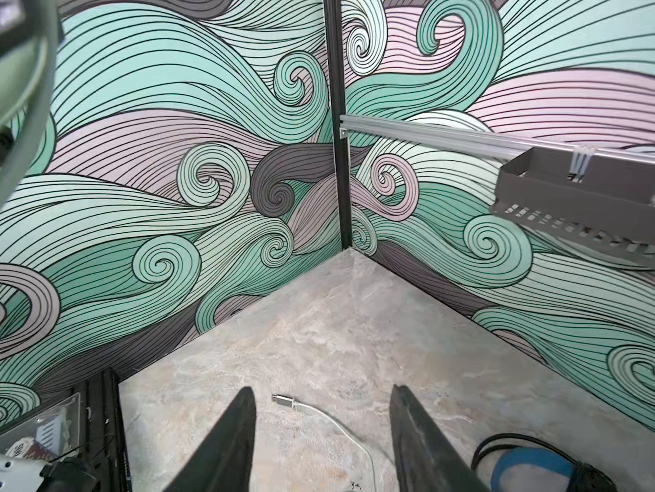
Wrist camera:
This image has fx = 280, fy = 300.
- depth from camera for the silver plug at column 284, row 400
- Approximately 0.554 meters
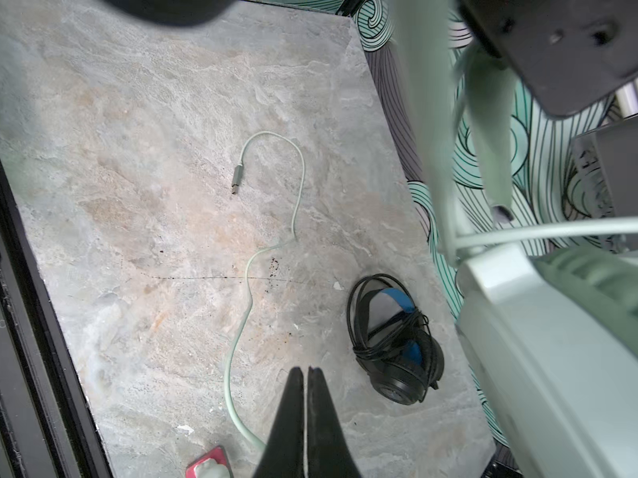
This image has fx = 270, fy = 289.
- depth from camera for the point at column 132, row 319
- Approximately 0.347 meters
